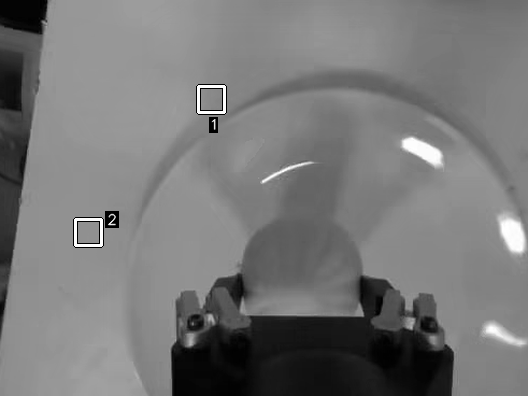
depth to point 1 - 28 cm.
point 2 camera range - 28 cm.
